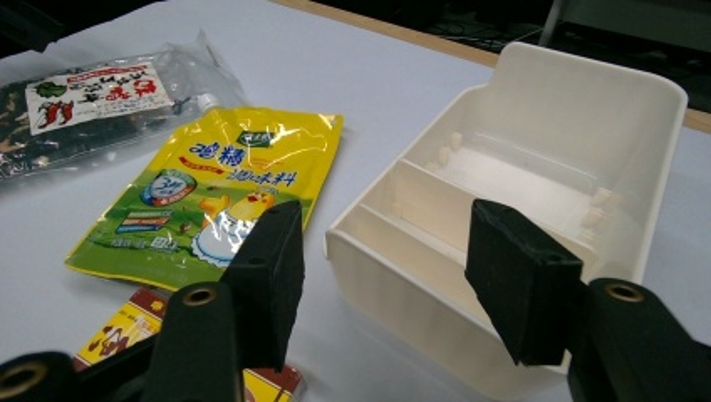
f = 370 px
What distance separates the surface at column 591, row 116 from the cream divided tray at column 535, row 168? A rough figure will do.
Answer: ~58 millimeters
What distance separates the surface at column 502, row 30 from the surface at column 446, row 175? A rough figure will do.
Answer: ~2051 millimeters
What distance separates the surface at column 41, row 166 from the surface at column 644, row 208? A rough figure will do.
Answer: ~453 millimeters
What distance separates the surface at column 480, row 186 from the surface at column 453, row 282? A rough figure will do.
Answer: ~129 millimeters
